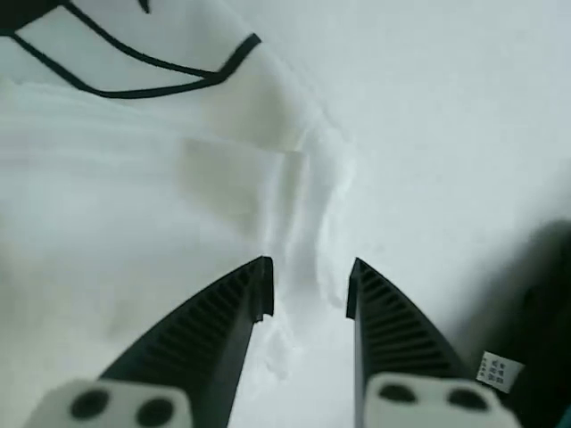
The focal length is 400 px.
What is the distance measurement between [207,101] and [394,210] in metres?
0.088

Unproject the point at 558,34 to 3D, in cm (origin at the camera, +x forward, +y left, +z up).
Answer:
(16.7, -11.0, 7.5)

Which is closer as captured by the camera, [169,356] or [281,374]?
[169,356]

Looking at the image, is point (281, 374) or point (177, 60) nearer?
point (177, 60)

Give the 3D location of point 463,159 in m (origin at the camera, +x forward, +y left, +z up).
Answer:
(0.172, -0.072, 0.023)

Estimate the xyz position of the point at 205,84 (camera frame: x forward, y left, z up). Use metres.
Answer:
(0.151, 0.033, 0.049)

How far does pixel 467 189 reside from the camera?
17.4 centimetres

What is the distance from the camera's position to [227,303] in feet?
0.358

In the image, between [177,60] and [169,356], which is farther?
[177,60]

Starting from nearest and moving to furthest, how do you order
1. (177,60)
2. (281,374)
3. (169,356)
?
(169,356)
(177,60)
(281,374)

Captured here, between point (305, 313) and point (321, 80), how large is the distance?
9.7 centimetres

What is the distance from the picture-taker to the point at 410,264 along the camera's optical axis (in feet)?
0.581

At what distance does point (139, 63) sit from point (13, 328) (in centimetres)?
11.4

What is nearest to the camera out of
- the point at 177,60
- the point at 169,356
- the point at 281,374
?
the point at 169,356

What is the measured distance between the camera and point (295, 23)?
152 mm

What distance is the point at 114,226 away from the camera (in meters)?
0.156

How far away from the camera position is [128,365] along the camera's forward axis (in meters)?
0.086

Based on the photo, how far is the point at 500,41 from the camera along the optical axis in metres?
0.164

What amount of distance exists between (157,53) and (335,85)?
0.067 meters

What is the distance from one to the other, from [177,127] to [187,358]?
0.093 metres

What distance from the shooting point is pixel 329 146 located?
16.3 centimetres

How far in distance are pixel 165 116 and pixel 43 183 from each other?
0.051 metres

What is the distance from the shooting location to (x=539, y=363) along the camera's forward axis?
165 millimetres
